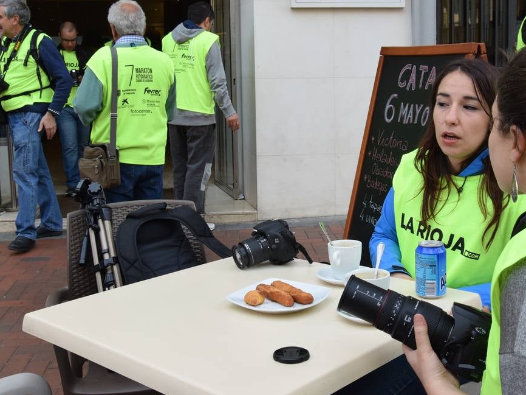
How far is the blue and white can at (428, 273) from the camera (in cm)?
207.6
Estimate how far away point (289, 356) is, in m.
1.669
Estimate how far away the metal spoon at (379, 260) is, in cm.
212.1
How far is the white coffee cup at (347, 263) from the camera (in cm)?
228.7
